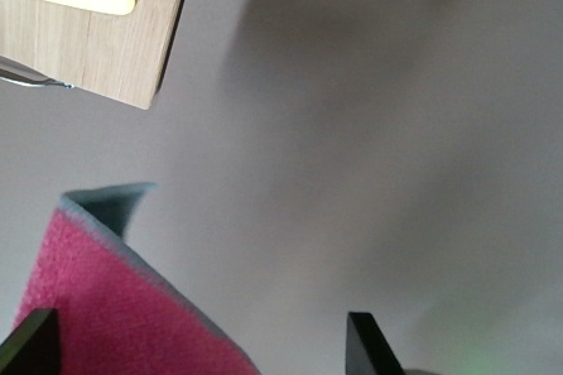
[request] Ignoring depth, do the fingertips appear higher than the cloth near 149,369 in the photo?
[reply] Yes.
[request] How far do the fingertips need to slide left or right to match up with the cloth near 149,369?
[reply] That's 16 millimeters left.
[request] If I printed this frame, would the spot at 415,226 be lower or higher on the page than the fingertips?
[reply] The spot at 415,226 is higher in the frame.
